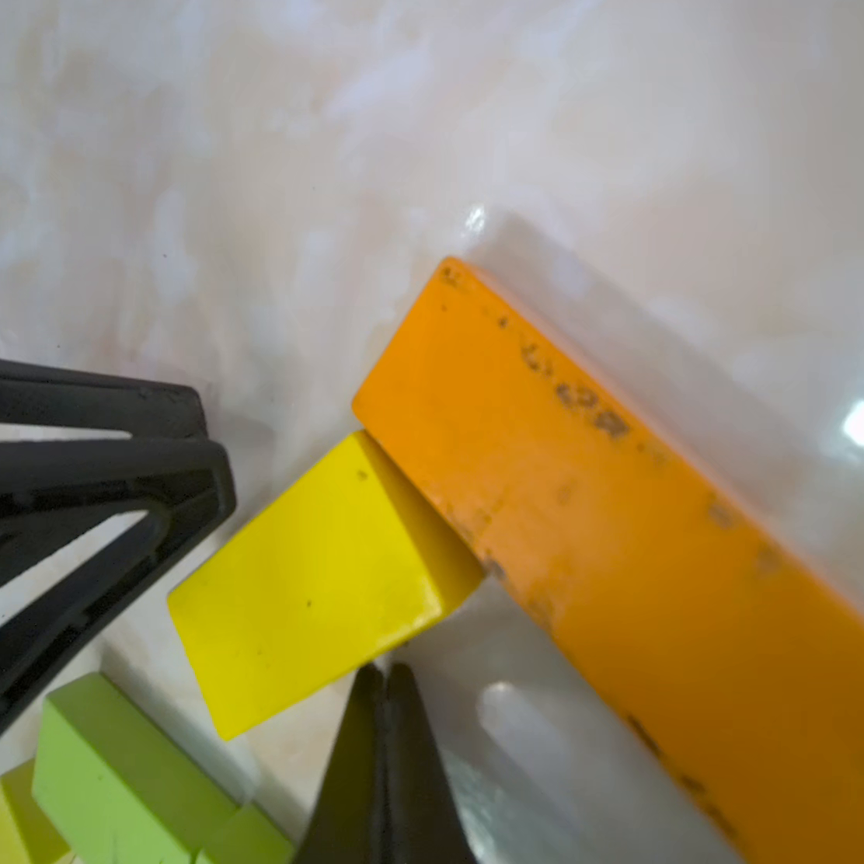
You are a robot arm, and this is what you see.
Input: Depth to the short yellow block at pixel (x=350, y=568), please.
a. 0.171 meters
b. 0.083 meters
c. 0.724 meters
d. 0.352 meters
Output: b
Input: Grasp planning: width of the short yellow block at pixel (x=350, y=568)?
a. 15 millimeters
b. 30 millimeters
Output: b
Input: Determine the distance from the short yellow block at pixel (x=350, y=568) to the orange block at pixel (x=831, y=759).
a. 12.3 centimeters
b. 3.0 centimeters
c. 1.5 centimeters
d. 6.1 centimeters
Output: d
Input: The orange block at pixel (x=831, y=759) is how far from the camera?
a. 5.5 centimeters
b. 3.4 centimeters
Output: a
